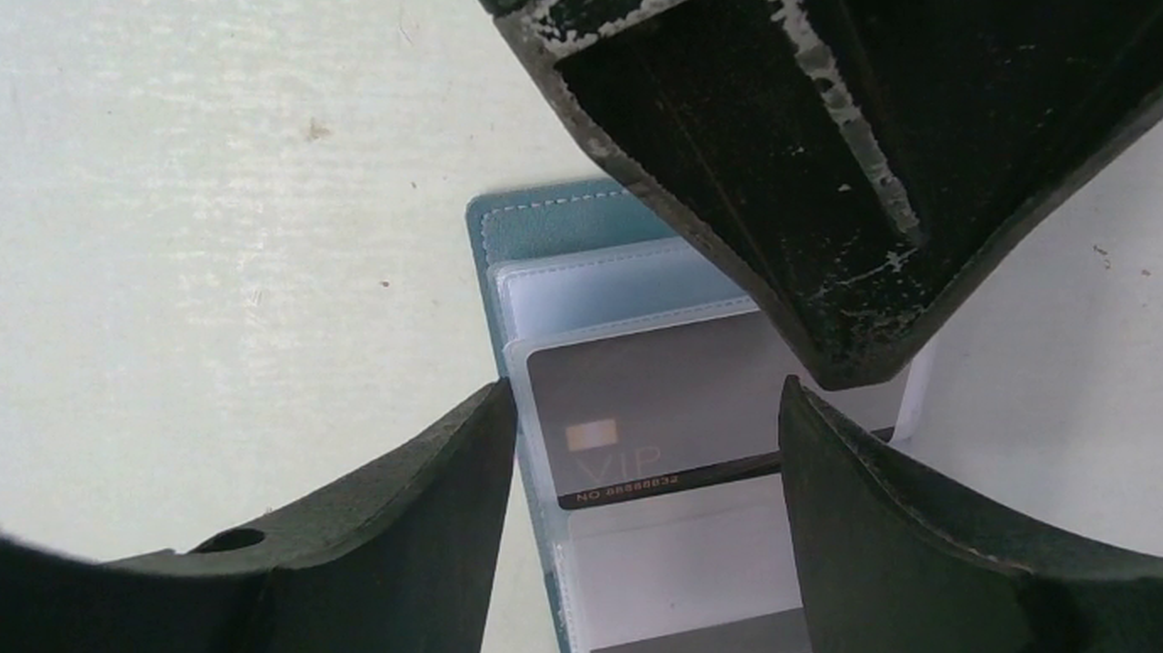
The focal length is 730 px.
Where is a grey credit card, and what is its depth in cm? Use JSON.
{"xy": [659, 399], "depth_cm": 17.1}
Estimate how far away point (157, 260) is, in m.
0.16
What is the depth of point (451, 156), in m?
0.16
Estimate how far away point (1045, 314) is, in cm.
19.5
